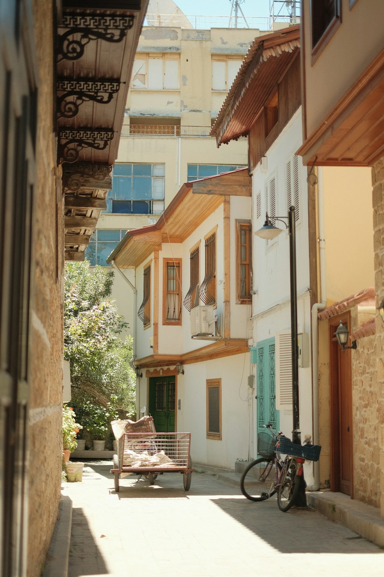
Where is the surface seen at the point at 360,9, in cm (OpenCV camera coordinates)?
(175, -290, 741)

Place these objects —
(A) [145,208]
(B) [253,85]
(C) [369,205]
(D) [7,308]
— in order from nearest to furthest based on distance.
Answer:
(D) [7,308]
(C) [369,205]
(B) [253,85]
(A) [145,208]

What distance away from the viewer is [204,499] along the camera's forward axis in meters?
11.9

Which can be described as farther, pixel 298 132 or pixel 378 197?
pixel 298 132

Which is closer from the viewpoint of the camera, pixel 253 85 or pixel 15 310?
pixel 15 310

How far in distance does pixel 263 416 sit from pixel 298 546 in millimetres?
7462

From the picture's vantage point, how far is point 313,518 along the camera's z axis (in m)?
9.56

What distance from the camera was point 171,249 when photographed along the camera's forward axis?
21.0 m

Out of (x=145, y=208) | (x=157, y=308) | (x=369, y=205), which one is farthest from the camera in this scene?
(x=145, y=208)

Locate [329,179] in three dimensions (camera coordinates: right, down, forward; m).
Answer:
(2.35, -1.87, 12.22)

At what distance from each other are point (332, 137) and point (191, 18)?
31.7 m

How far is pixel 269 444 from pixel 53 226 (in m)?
6.73

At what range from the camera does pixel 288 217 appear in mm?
11289

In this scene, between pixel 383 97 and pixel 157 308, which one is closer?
pixel 383 97

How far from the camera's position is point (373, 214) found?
8.53 meters

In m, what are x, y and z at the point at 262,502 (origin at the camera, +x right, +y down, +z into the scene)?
(1.11, 3.37, 11.21)

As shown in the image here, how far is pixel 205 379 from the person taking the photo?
63.9ft

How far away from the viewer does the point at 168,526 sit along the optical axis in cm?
916

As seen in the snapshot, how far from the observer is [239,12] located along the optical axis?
3694 cm

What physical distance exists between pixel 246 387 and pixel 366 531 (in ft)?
28.2

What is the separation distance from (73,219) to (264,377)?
6.62 meters

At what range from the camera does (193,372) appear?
20672 millimetres

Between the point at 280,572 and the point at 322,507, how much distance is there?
348 cm
